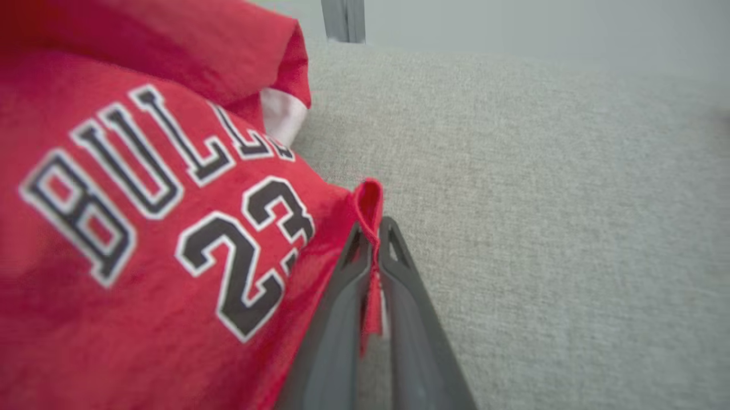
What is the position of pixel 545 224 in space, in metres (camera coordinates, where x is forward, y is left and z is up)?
(0.123, -0.079, -0.009)

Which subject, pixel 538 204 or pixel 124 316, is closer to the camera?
pixel 124 316

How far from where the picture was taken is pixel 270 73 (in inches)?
4.02

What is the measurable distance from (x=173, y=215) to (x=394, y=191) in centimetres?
9.1

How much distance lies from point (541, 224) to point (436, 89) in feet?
0.366

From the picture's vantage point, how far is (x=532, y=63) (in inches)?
8.43

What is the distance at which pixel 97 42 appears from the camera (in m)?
0.060

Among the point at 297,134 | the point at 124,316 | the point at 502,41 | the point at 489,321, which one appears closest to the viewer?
the point at 124,316

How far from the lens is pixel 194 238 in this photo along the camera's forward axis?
6.8 centimetres

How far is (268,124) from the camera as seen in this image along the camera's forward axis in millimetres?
118

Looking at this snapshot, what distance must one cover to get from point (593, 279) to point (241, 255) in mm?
127

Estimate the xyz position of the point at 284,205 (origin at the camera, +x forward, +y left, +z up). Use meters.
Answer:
(0.089, 0.025, -0.001)

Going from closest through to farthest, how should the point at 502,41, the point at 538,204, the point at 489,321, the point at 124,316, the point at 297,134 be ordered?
the point at 124,316 < the point at 489,321 < the point at 538,204 < the point at 297,134 < the point at 502,41

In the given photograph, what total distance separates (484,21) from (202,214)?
0.537 meters

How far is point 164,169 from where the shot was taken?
6.5 cm

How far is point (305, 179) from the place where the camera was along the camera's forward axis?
10.0 cm

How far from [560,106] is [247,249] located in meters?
0.200

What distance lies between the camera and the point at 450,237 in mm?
119

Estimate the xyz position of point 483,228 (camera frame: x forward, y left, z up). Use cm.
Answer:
(12.2, -5.1, -1.1)

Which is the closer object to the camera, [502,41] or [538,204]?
[538,204]

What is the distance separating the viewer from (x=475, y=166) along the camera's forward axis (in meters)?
0.144

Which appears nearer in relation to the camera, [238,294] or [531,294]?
[238,294]

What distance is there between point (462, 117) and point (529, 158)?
0.045 meters
